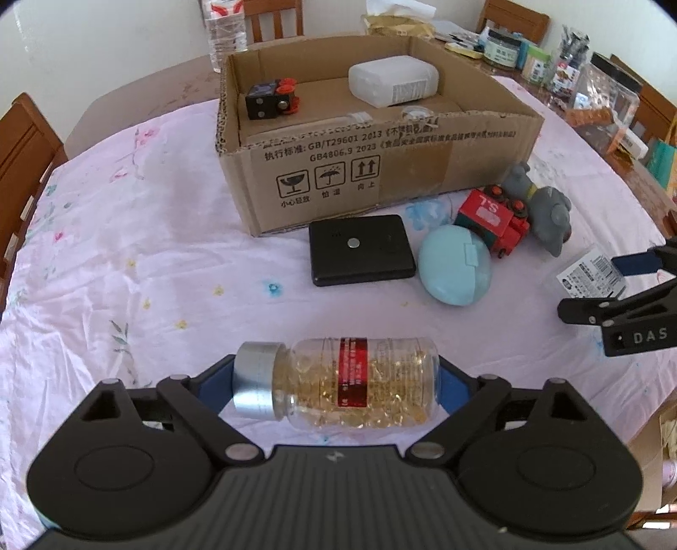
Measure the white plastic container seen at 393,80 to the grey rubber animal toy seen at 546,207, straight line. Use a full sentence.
The grey rubber animal toy seen at 546,207 lies at a distance from the white plastic container seen at 393,80 of about 7.6 inches.
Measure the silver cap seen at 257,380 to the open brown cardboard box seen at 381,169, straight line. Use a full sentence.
The open brown cardboard box seen at 381,169 lies at a distance from the silver cap seen at 257,380 of about 6.0 inches.
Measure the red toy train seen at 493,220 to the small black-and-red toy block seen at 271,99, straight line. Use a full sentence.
The small black-and-red toy block seen at 271,99 lies at a distance from the red toy train seen at 493,220 of about 9.2 inches.
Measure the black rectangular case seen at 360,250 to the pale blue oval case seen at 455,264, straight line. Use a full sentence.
The pale blue oval case seen at 455,264 lies at a distance from the black rectangular case seen at 360,250 of about 2.5 inches.
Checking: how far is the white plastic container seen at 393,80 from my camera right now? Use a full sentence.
The white plastic container seen at 393,80 has a depth from the camera of 10.5 inches.
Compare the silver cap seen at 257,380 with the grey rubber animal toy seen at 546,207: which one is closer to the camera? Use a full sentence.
Looking at the silver cap seen at 257,380 and the grey rubber animal toy seen at 546,207, what sits nearer the lens is the silver cap.
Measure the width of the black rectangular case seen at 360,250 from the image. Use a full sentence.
In reality, the black rectangular case seen at 360,250 is 2.6 inches wide.
